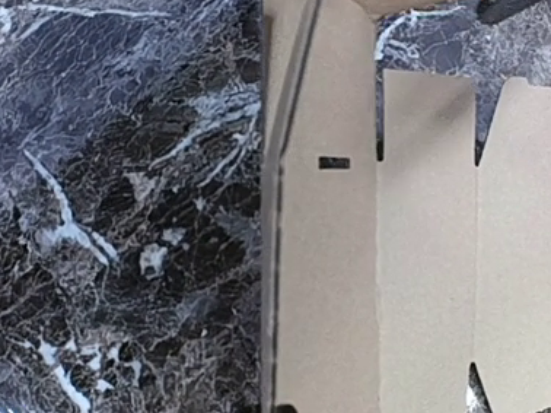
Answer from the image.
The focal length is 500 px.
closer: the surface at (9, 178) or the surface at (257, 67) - the surface at (9, 178)
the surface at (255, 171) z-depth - 248mm
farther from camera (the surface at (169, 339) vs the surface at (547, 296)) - the surface at (547, 296)
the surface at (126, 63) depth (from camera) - 245mm
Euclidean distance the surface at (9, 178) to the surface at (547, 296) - 297mm
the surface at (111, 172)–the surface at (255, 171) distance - 71mm
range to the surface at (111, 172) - 232mm
